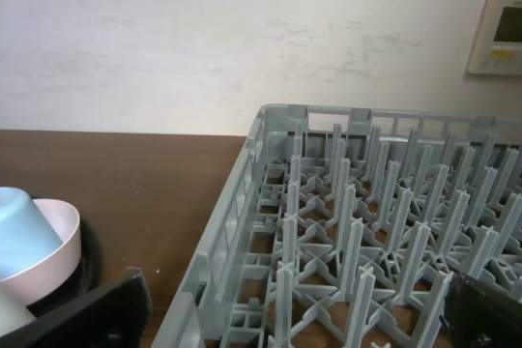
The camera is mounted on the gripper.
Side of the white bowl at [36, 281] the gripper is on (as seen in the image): right
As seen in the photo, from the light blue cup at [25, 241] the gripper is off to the right.
